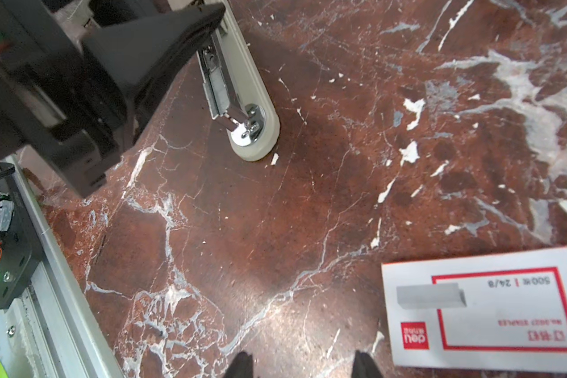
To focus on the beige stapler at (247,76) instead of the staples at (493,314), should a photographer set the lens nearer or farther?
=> farther
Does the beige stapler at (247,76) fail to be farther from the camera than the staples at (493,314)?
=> no
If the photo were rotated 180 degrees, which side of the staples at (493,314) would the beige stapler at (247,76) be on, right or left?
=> right
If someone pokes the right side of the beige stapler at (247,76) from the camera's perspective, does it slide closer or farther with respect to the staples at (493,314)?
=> farther
